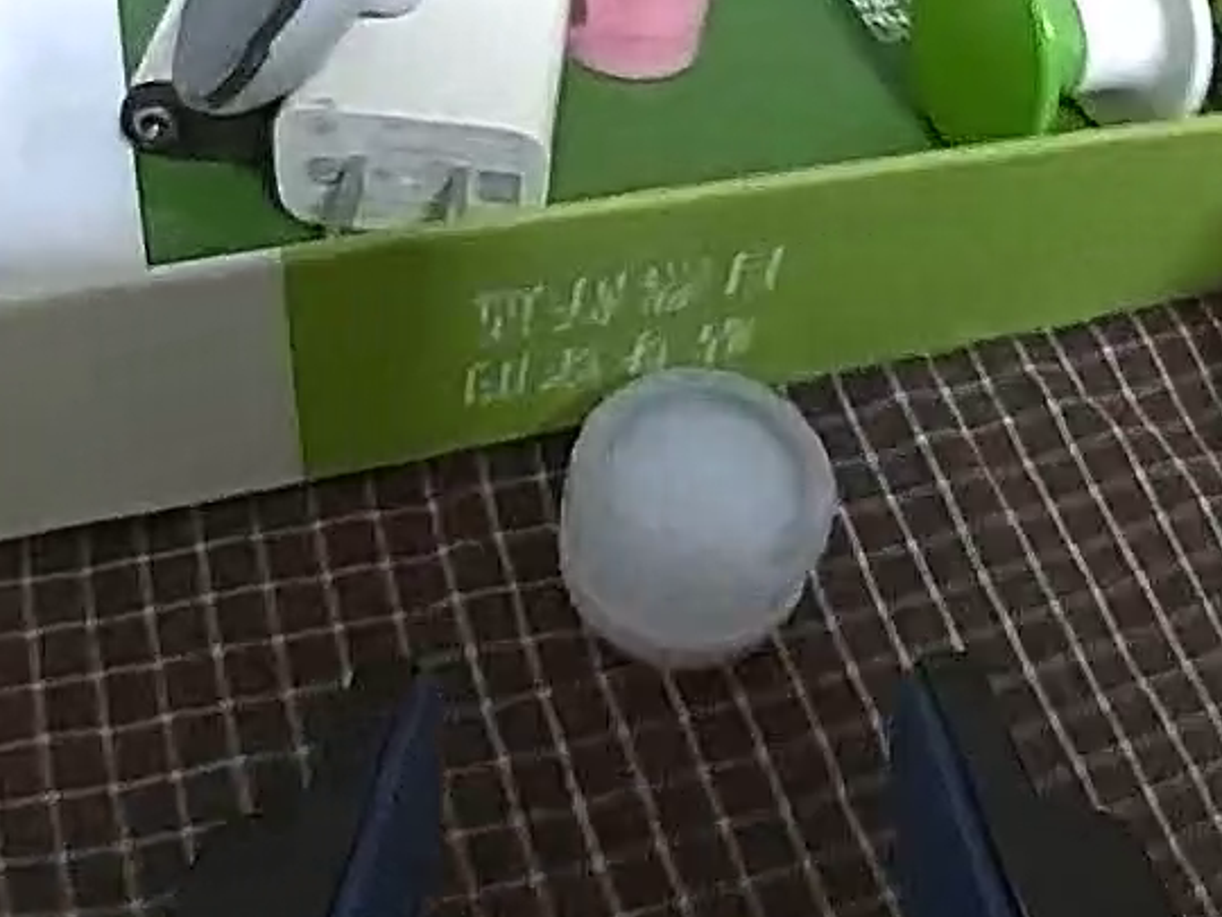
If a hook dragged the white plug horizontally until it reached the nearer side edge of the picture, would it move left or right?
left
Where would you grab the white plug, its right or left side, to pull it out toward the nearest side edge of the image?
left
With scissors working down from the picture's top, which of the white plug or the frosted round cap located at [698, 519] do they reach first?
the white plug
